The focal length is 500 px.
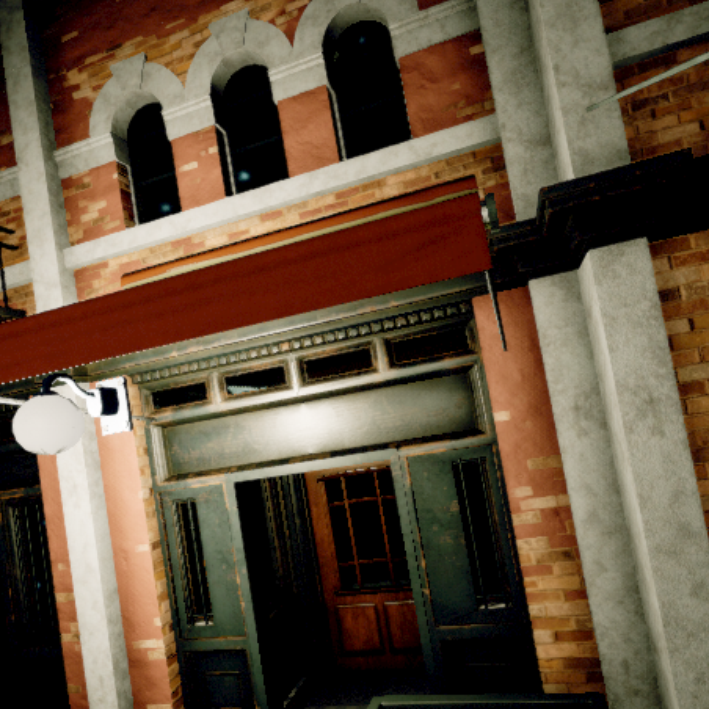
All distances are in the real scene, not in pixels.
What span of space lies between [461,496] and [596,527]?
95 centimetres

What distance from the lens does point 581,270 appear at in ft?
10.0

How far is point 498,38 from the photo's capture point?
3.40m

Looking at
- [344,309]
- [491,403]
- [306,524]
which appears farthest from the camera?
[306,524]

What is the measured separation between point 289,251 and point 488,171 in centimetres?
230

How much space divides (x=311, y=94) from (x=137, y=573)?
4.10 m

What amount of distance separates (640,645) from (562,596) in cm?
50

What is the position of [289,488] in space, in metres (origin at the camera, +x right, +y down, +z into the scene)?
(-0.64, 1.36, 5.00)

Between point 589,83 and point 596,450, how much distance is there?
2.10 meters

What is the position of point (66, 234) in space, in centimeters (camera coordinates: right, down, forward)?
(-252, -104, 461)

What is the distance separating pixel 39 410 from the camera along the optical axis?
8.24 ft

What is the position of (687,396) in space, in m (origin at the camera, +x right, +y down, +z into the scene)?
(1.82, 0.23, 2.64)

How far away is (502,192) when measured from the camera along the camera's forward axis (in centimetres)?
347

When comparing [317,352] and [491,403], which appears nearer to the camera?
[491,403]

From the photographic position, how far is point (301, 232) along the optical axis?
389 cm

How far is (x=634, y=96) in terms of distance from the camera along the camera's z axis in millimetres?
2843

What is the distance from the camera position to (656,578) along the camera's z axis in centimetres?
249

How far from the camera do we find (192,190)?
4257 mm

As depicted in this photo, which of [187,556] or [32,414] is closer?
[32,414]

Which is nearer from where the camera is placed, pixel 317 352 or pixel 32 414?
pixel 32 414

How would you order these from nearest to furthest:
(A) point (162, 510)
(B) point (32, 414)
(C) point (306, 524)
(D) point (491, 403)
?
(B) point (32, 414), (D) point (491, 403), (A) point (162, 510), (C) point (306, 524)

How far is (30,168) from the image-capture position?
15.1 ft

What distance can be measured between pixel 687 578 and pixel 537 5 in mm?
3265
